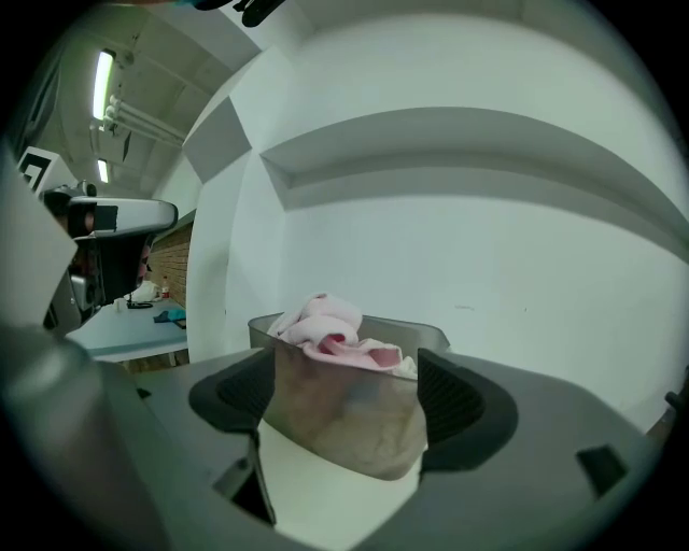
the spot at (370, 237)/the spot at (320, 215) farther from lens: spot at (320, 215)
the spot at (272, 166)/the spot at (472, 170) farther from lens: spot at (272, 166)
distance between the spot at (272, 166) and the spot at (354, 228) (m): 0.38
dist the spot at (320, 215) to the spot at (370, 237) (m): 0.19
